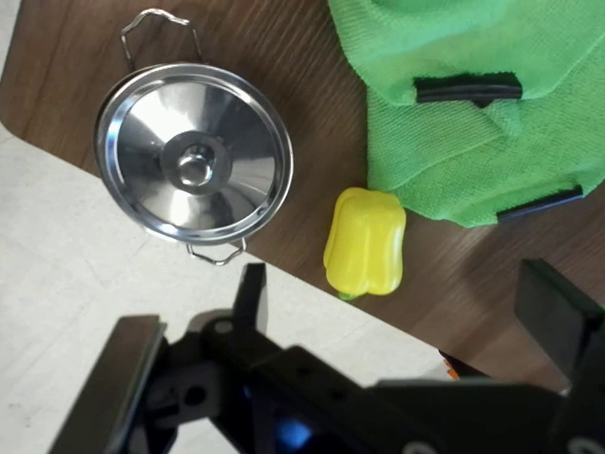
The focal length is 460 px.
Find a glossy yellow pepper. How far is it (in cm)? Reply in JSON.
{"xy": [365, 242], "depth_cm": 25.2}
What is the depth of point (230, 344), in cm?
10.7
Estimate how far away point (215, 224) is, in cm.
24.8
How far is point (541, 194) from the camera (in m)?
0.257
